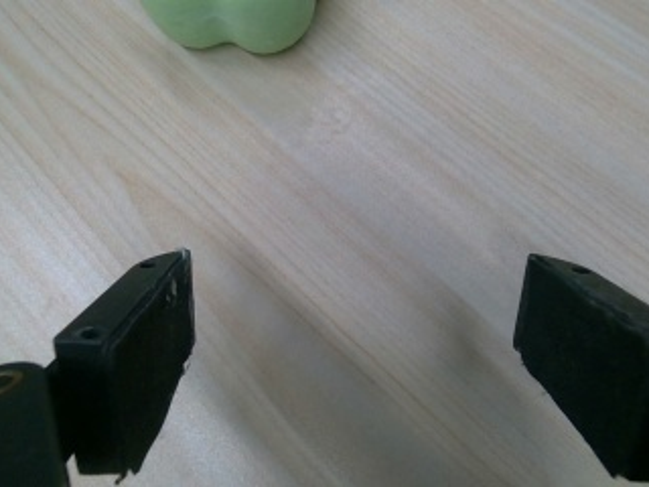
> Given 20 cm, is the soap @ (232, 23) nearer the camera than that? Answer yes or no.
yes
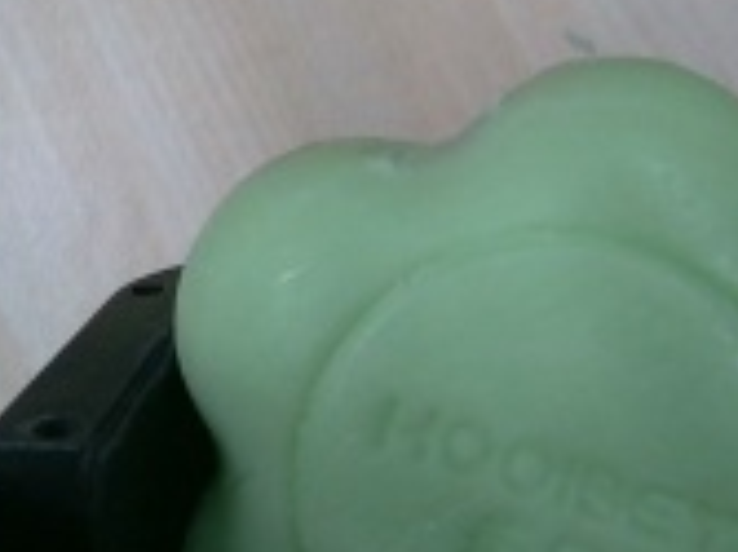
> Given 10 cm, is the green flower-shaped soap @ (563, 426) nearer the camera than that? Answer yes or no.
yes
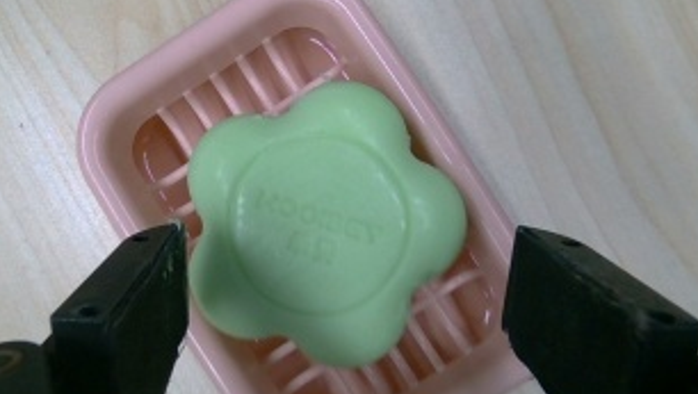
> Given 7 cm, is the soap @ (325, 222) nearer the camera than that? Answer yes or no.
no
